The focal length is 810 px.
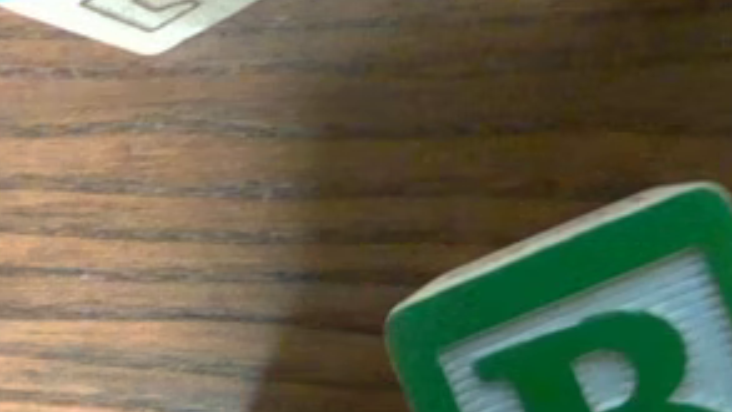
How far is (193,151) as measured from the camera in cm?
10.5

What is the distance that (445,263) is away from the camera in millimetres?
98

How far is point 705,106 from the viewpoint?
0.09 meters

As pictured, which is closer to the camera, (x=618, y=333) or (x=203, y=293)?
(x=618, y=333)

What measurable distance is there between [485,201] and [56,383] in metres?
0.06

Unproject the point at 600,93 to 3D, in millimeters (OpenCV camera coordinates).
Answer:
(27, -13, 94)

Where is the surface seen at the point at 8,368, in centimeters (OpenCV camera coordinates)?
(-4.9, 2.2, 11.1)

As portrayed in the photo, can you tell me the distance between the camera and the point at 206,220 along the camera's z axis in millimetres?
105

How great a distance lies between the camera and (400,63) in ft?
0.33

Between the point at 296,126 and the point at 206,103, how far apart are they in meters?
0.01

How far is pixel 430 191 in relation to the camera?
98 millimetres

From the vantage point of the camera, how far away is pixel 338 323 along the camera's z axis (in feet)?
0.33

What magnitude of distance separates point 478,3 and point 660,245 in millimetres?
44

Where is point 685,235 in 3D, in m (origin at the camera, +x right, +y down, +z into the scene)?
(0.025, 0.002, 0.063)

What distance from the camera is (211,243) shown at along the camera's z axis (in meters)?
0.10

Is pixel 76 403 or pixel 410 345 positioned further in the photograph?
pixel 76 403

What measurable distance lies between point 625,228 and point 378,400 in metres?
0.05

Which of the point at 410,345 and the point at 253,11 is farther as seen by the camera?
the point at 253,11

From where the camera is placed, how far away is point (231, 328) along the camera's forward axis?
10.4 centimetres

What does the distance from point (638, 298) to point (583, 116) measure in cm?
3.5
